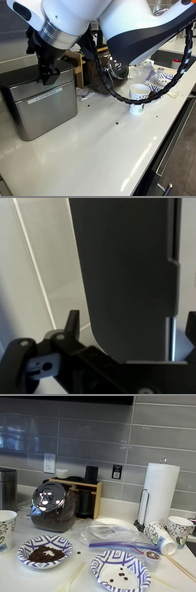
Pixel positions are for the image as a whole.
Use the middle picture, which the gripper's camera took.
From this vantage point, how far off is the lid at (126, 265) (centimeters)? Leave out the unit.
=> 18.1
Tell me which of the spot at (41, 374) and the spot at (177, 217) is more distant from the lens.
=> spot at (177, 217)
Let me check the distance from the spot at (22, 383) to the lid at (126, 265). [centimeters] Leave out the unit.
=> 13.1
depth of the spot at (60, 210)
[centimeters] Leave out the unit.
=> 37.0
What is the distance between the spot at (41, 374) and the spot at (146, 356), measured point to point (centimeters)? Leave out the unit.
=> 12.9
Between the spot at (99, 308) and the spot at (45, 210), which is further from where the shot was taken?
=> spot at (45, 210)
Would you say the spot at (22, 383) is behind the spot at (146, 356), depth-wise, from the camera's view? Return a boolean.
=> false
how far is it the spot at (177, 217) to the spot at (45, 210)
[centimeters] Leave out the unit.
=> 27.9
